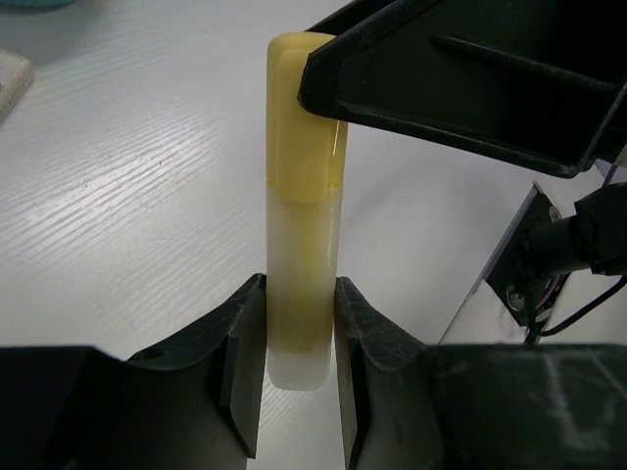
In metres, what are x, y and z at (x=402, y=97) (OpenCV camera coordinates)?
(0.022, -0.037, 0.097)

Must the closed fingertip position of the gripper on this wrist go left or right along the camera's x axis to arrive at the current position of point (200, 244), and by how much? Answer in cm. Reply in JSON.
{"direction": "left", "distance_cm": 7.6}

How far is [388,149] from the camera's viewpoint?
1.306 ft

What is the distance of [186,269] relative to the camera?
0.261 meters

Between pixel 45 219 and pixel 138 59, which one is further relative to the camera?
pixel 138 59

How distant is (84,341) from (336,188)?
0.191 meters

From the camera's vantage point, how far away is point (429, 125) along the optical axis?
10.0 centimetres

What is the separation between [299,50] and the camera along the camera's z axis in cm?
9.8

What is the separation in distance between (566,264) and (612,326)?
0.690 feet

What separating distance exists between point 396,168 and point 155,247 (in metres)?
0.250

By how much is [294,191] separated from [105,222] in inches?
7.21

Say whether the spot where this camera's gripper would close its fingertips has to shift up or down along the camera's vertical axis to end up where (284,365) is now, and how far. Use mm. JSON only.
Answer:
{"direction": "down", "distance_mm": 18}

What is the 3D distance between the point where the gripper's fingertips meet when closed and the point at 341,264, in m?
0.181

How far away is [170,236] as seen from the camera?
0.261 meters

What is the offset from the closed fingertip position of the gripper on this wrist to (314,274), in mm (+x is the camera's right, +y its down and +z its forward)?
(5, -5, -27)

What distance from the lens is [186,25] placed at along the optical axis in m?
0.312

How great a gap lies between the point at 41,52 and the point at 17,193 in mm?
100

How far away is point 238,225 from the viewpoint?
0.947ft

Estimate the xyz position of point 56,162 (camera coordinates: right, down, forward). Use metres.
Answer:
(-0.162, -0.049, 0.237)

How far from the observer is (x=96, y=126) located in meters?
0.254

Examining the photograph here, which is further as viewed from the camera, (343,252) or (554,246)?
(554,246)

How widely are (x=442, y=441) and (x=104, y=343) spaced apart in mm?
241

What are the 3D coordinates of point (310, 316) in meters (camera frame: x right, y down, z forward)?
(-0.002, 0.025, 0.124)

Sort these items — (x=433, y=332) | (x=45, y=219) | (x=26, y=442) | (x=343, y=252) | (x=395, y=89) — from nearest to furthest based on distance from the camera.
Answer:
(x=26, y=442) → (x=395, y=89) → (x=45, y=219) → (x=343, y=252) → (x=433, y=332)

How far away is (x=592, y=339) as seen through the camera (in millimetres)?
505

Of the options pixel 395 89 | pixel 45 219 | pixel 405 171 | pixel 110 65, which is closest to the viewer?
pixel 395 89

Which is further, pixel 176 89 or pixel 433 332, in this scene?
pixel 433 332
